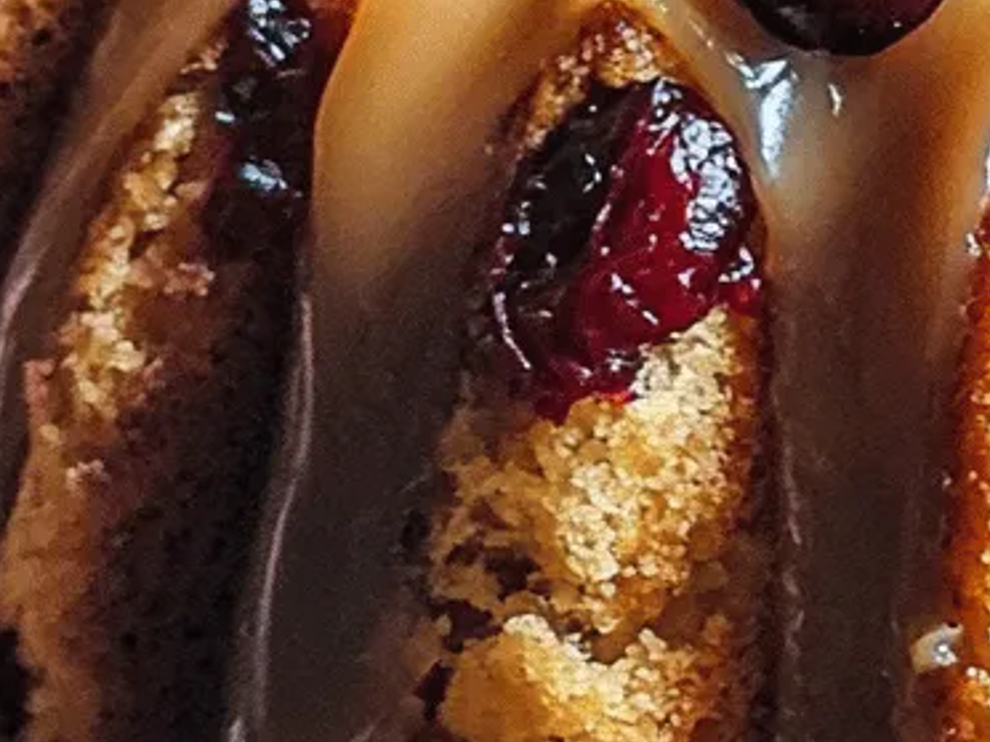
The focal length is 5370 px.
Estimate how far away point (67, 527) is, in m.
0.329
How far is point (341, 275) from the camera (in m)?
0.316
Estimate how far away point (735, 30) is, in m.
0.312
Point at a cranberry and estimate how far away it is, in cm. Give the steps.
Pixel: (621, 240)
Endpoints: (536, 408), (695, 99)
Size in pixels = sqrt((695 - 536)^2 + (408 - 99)^2) = 348 px
Physical size: about 2.0 cm
Distance from the camera = focal length * physical size / size in pixels = 5370 * 2.0 / 348 = 30.9 cm
